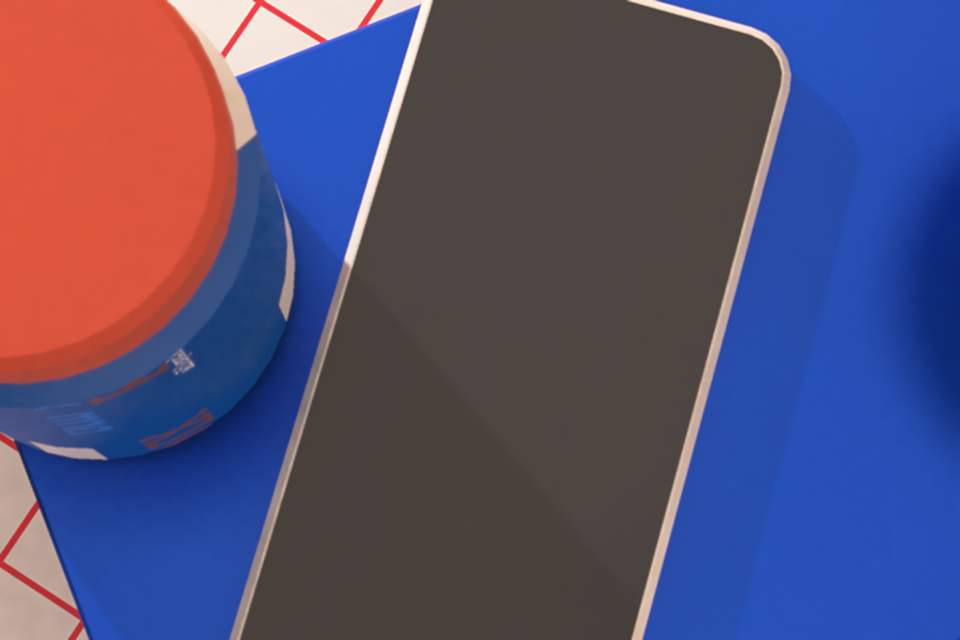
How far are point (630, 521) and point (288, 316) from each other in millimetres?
78

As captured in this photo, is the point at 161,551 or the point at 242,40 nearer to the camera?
the point at 161,551

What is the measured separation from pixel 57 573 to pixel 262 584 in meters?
0.104

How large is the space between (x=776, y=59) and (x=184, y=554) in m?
0.150

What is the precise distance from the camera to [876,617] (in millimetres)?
403

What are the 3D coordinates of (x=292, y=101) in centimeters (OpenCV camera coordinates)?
(-3.7, -4.4, 42.0)

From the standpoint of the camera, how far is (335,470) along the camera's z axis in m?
0.399

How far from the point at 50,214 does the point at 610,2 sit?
14.3 cm

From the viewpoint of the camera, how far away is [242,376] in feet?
1.273

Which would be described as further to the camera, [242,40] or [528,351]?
[242,40]

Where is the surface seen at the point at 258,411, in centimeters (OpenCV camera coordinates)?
(-4.3, 1.8, 40.9)

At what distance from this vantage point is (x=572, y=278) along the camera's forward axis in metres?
0.406

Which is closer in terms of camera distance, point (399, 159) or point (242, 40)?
point (399, 159)

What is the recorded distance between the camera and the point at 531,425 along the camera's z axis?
40.0 cm

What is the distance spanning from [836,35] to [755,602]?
0.115 metres

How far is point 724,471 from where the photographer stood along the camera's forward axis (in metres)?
0.408

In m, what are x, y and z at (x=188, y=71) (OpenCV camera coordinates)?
(-0.044, -0.038, 0.318)

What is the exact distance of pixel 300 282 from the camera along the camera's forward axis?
0.413m

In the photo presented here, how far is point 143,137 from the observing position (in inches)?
12.44

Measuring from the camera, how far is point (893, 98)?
0.421 meters

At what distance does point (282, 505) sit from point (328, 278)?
0.047 m
